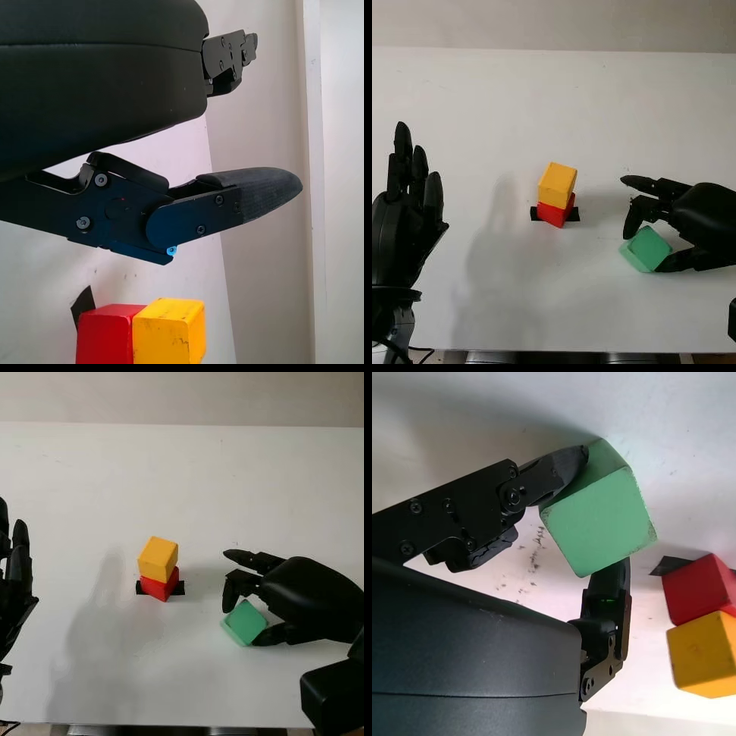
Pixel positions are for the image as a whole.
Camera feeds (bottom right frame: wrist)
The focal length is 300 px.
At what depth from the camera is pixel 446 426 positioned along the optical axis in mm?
170

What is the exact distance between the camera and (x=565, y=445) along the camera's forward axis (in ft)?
0.568

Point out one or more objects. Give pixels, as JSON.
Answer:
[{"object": "green block", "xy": [598, 519]}]

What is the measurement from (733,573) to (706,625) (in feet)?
0.220

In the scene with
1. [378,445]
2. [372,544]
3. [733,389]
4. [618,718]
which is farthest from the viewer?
[618,718]

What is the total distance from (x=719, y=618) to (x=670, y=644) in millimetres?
43

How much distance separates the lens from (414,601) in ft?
0.186

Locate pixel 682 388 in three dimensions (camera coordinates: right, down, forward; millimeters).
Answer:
(63, -82, 145)

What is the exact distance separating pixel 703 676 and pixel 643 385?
0.186m

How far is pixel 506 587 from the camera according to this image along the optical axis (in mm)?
295

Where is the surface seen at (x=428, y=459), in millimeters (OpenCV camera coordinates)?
(-79, -60, 188)

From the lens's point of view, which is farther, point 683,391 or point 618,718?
point 618,718

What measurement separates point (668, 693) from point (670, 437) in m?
0.495

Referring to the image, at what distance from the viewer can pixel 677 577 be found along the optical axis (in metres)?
0.250

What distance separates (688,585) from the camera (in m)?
0.238

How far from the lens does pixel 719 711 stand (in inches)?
22.69

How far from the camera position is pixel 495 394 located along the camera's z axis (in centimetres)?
15.4

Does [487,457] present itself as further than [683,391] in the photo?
Yes
